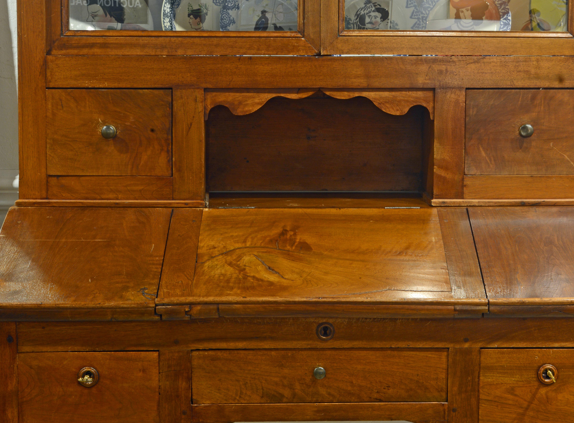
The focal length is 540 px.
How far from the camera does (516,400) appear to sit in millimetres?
1083

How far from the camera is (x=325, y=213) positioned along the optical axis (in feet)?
4.06

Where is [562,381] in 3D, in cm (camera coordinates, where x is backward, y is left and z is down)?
(-108, -56, 35)

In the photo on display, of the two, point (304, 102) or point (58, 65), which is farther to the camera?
point (304, 102)

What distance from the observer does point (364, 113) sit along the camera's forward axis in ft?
4.85

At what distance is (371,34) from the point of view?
1208 millimetres

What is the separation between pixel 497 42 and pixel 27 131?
1.08 metres

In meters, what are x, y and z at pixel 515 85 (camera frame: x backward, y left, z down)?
(-1.20, -0.52, -0.29)

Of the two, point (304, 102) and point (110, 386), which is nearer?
point (110, 386)

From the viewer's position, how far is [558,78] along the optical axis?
1202 mm

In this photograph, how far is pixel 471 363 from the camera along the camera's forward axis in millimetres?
1084

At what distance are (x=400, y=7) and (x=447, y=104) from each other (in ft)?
0.84

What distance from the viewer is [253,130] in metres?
1.49

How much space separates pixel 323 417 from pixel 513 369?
1.31 feet

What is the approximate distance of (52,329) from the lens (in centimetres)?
110

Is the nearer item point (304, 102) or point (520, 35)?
point (520, 35)

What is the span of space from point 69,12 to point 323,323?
0.89 meters

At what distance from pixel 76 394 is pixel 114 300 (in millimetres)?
217

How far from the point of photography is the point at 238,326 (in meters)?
1.10

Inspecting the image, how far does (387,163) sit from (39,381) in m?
0.98

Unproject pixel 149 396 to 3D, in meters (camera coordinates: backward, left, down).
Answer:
(-1.10, 0.28, 0.37)
